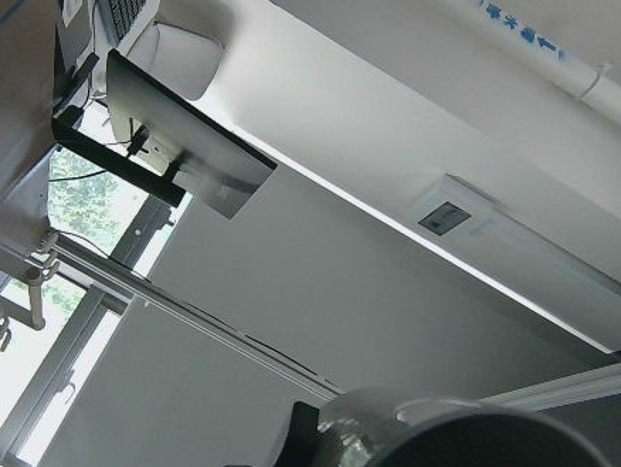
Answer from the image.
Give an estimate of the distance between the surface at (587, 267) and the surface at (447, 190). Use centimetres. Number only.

70.5

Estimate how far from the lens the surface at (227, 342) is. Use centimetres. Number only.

143.1

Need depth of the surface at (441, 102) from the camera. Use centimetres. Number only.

241.1

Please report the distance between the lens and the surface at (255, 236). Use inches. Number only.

112.5

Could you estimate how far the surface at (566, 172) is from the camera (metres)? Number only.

2.508

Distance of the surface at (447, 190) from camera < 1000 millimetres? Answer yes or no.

no

